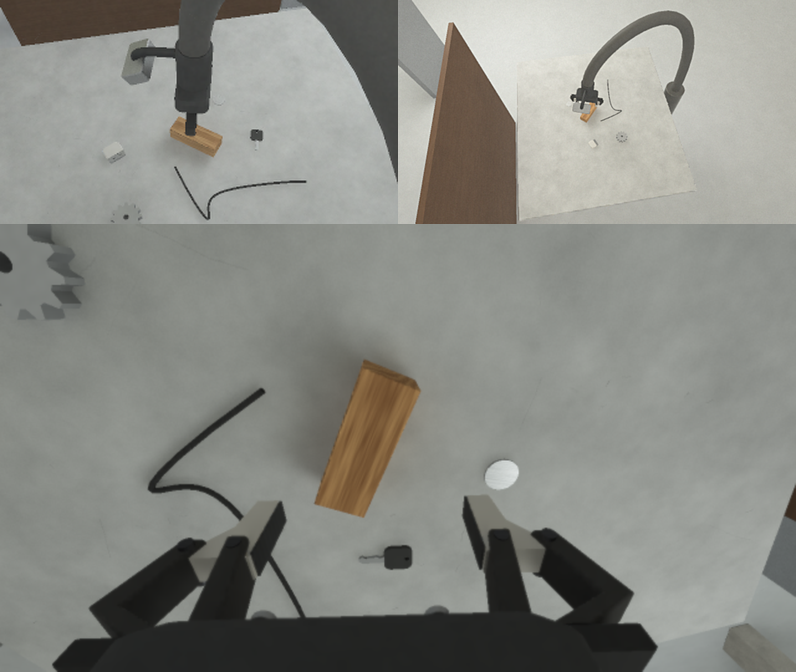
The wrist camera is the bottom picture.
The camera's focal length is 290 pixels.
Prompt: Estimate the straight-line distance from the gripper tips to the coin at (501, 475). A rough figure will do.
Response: My estimate: 0.13 m.

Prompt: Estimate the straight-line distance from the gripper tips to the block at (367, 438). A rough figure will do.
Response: My estimate: 0.06 m.

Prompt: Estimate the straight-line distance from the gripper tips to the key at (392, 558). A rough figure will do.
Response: My estimate: 0.14 m.

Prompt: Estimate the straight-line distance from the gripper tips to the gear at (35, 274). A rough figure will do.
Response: My estimate: 0.19 m.

